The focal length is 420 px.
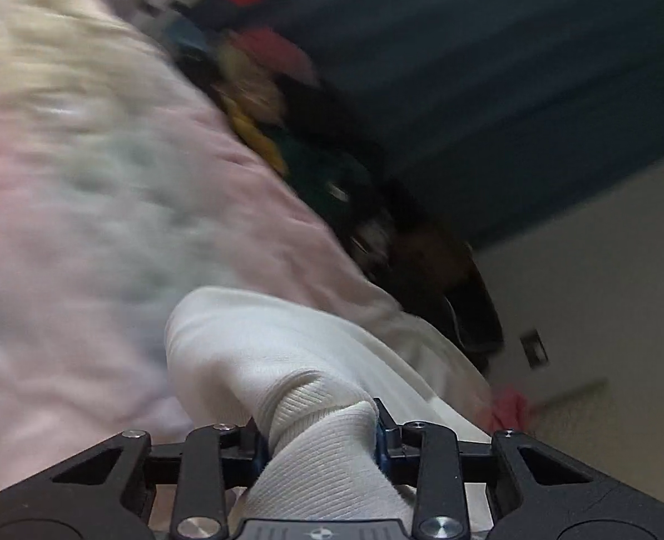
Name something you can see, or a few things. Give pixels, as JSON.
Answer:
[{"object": "white sweatpants", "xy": [295, 359]}]

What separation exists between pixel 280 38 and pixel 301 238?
37.15 inches

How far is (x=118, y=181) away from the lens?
35.4 cm

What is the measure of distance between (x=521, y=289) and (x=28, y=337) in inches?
72.65

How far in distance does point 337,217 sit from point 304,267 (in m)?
0.524

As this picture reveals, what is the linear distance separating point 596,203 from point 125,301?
2.016 m

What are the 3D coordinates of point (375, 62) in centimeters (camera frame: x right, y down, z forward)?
(15.5, -74.2, 133.7)

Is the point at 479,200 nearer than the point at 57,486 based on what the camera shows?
No

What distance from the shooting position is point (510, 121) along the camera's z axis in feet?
4.754

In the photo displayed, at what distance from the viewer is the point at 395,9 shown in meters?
1.210

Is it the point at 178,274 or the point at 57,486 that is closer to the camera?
the point at 57,486

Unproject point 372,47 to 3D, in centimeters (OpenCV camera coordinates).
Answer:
(14.6, -79.1, 130.5)

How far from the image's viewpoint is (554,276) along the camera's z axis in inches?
65.45

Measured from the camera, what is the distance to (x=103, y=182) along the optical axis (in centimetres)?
33.6

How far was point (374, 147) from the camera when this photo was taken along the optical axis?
4.630 ft

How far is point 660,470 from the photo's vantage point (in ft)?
3.503

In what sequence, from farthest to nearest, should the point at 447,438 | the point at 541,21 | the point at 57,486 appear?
the point at 541,21
the point at 447,438
the point at 57,486

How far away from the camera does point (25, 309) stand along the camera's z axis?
8.58 inches
